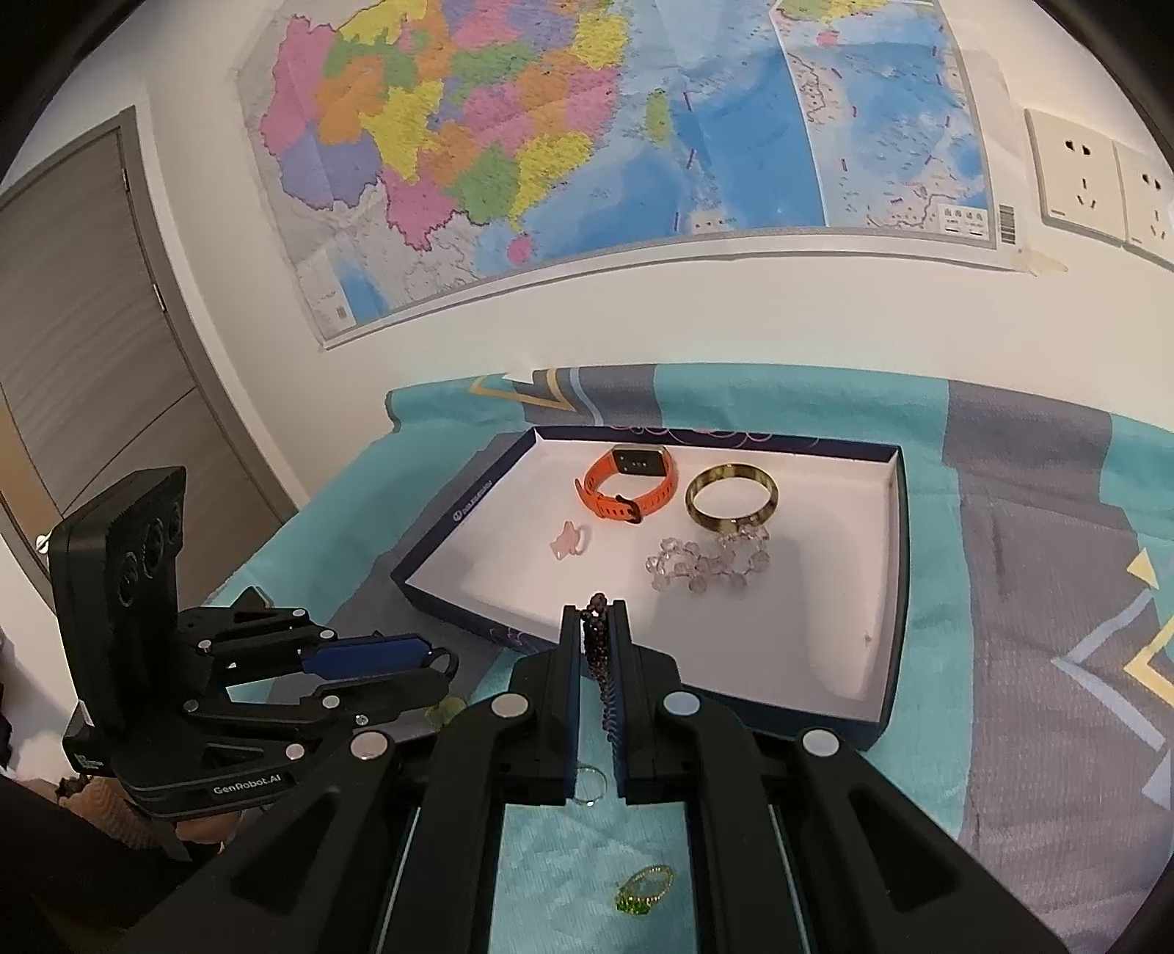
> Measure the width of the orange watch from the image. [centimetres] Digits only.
6.9
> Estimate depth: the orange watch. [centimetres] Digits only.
32.7
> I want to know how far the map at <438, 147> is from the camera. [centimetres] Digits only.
32.8
